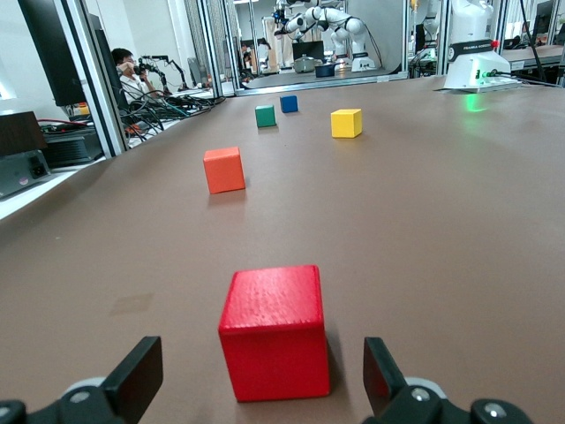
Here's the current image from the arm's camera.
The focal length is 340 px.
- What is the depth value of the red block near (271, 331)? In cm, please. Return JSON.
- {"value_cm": 15.4}
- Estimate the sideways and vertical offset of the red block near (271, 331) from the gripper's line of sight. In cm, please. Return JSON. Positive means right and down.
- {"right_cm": 0.4, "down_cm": -1.1}
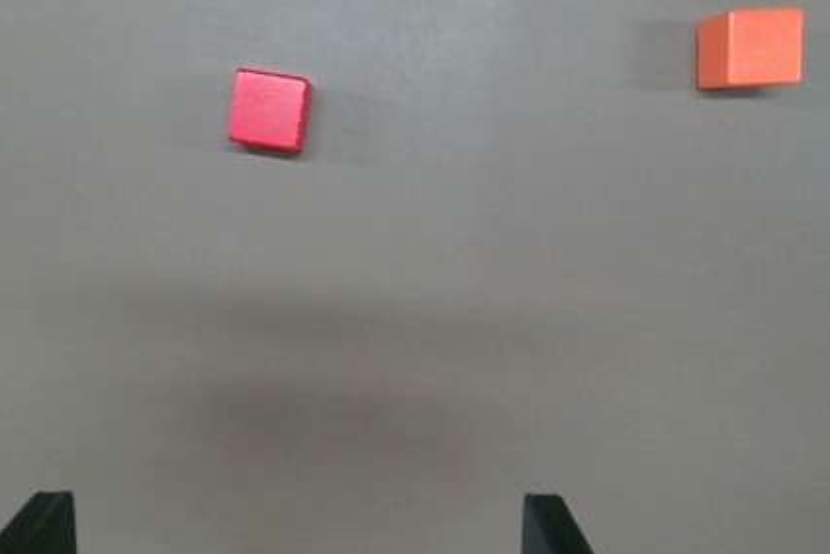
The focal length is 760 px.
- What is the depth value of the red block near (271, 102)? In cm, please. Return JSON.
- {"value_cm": 50.3}
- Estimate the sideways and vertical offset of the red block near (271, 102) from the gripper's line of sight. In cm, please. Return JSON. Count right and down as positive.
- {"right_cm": -4.2, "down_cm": -11.2}
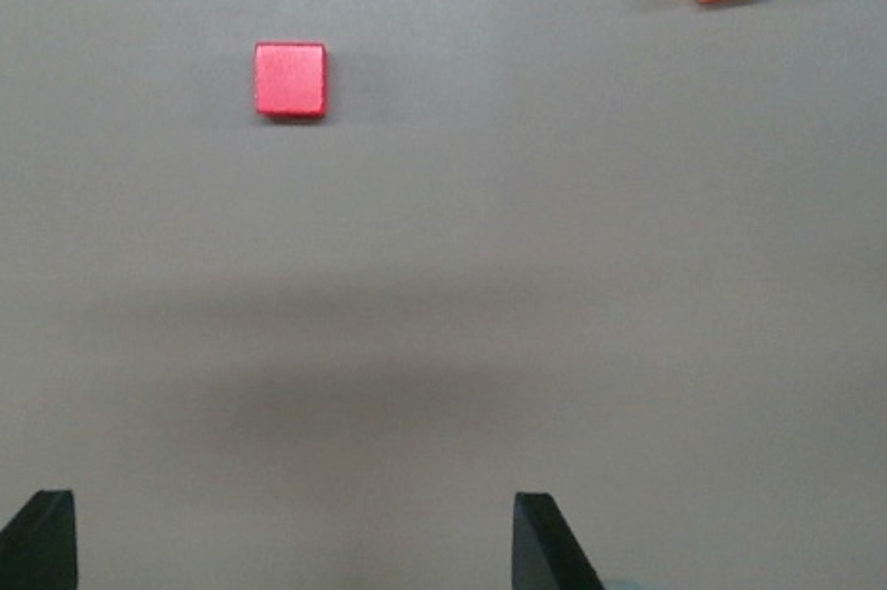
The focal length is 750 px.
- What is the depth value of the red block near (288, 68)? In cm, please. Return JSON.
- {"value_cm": 51.3}
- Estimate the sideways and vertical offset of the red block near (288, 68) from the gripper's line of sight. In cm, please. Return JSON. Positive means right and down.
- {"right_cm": -2.8, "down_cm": -14.2}
